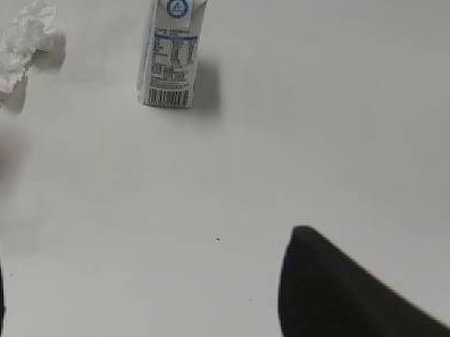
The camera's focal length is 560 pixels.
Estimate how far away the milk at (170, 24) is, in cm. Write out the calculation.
Real size ~ 3.5 cm
Opposite edges: (148, 22), (200, 29)
Size in pixels = sqrt((200 - 148)**2 + (29 - 22)**2) = 52 px
Distance from the camera = focal length * real size / size in pixels = 560 * 3.5 / 52 = 37.7 cm
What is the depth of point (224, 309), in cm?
33.1
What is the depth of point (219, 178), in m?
0.39
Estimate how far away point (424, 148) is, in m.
0.43
